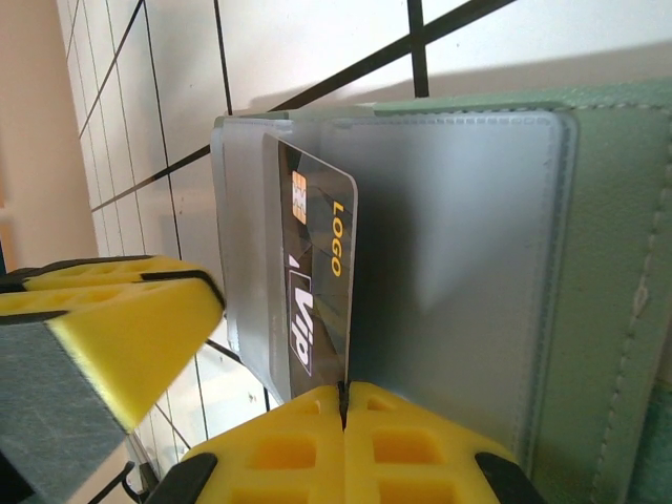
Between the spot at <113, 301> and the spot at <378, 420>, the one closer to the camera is the spot at <378, 420>.
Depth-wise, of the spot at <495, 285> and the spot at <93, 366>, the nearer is the spot at <495, 285>.
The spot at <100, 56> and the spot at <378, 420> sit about 0.417 m from each other.
